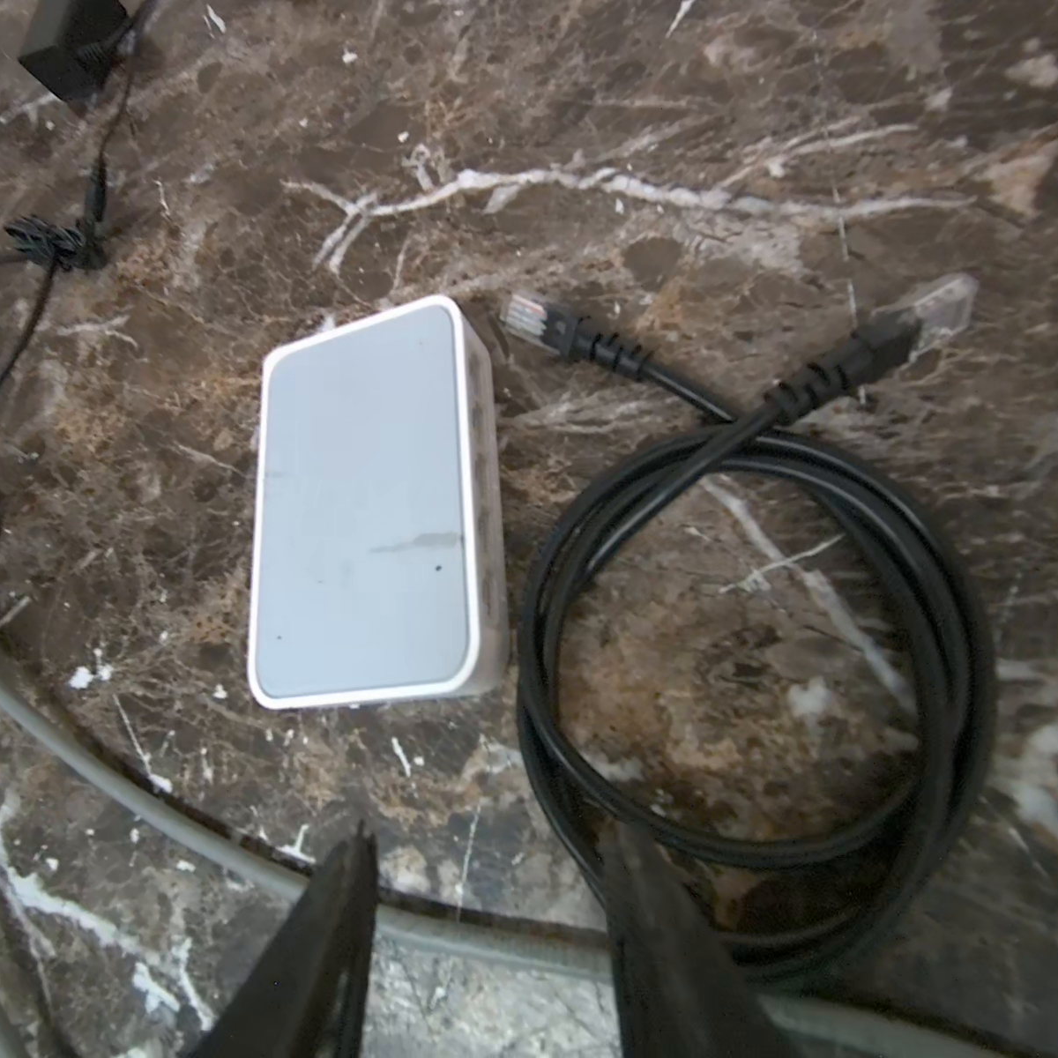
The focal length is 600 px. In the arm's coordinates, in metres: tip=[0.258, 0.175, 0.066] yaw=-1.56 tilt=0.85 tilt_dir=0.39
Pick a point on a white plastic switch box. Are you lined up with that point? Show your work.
White plastic switch box: pixel (378, 534)
Spot straight below the gripper: (566, 819)
Gap right in the picture ≈ -0.044 m
Gap up in the picture ≈ 0.064 m
Picture right, in the arm's axes = (cos(yaw), sin(yaw)) = (cos(-1.56), sin(-1.56)) = (0.011, -1.000)
Picture up, in the arm's axes = (-sin(yaw), cos(yaw)) = (1.000, 0.011)
Move = gap right × picture right + gap up × picture up = -0.044 × (0.011, -1.000) + 0.064 × (1.000, 0.011) = (0.064, 0.045) m
Goal = tip + move = (0.258, 0.175) + (0.064, 0.045) = (0.322, 0.220) m
Length of the move = √(0.064² + 0.045²) = 0.078 m
Lined up (within 0.02 m)? 0.078 ≥ 0.02, so no
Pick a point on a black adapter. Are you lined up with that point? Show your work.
Black adapter: pixel (78, 68)
Spot straight below the gripper: (566, 819)
Gap right in the picture ≈ -0.241 m
Gap up in the picture ≈ 0.323 m
Picture right, in the arm's axes = (cos(yaw), sin(yaw)) = (cos(-1.56), sin(-1.56)) = (0.011, -1.000)
Picture up, in the arm's axes = (-sin(yaw), cos(yaw)) = (1.000, 0.011)
Move = gap right × picture right + gap up × picture up = -0.241 × (0.011, -1.000) + 0.323 × (1.000, 0.011) = (0.320, 0.245) m
Goal = tip + move = (0.258, 0.175) + (0.320, 0.245) = (0.578, 0.420) m
Length of the move = √(0.320² + 0.245²) = 0.403 m
Lined up (within 0.02 m)? 0.403 ≥ 0.02, so no
